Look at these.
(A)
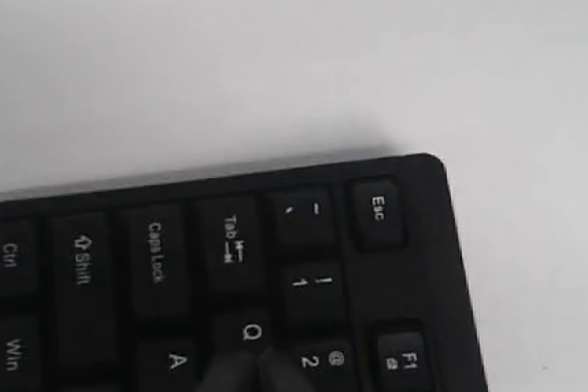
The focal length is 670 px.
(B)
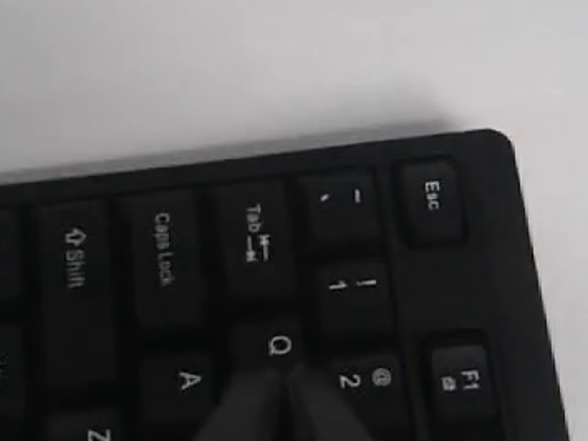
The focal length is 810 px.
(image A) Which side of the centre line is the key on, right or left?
left
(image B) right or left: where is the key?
left
